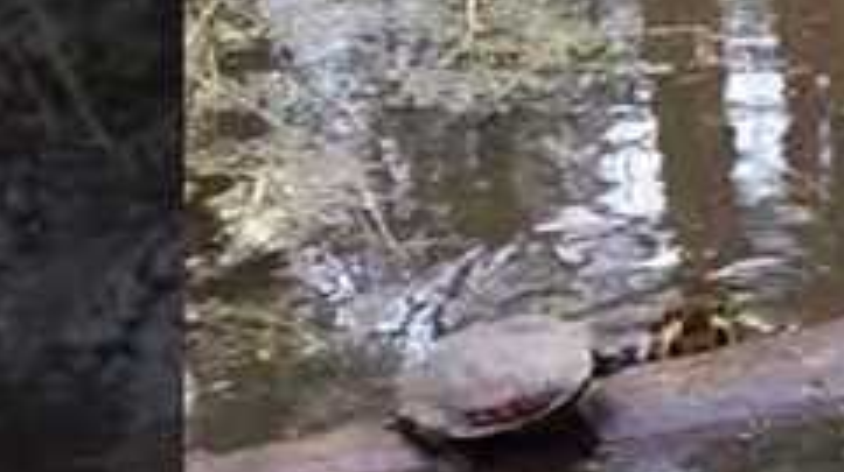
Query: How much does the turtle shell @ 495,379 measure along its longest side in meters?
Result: 0.22 m
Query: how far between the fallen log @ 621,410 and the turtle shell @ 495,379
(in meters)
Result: 0.15 m
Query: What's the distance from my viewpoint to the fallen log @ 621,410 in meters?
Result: 4.93 m
